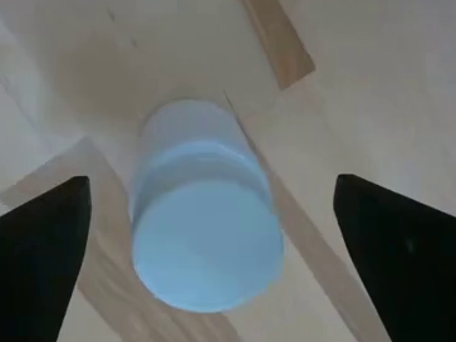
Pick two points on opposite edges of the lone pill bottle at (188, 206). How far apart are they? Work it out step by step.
True size ≈ 3.3 cm
Opposite edges: (131, 209), (273, 202)
Size in the image = sqrt((273 - 131)^2 + (209 - 202)^2) = 142 px
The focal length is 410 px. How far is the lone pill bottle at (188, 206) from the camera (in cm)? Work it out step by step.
Distance = focal length * true size / size in the image = 410 * 3.3 / 142 = 9.5 cm
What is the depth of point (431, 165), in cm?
16.4
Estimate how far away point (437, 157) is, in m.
0.163
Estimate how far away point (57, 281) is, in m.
0.084
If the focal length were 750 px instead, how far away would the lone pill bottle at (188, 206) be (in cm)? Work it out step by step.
Distance = focal length * true size / size in the image = 750 * 3.3 / 142 = 17.4 cm
